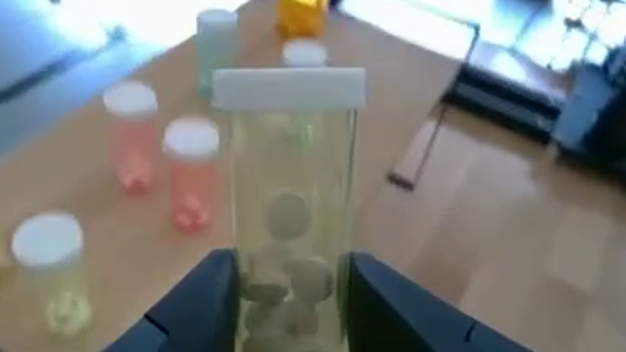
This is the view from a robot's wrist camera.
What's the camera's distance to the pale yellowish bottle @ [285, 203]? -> It's about 4.0 inches away.
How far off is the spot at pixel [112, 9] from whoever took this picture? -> It's 99.2 inches away.
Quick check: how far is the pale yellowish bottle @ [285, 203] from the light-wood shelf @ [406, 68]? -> Just about 15.3 inches.
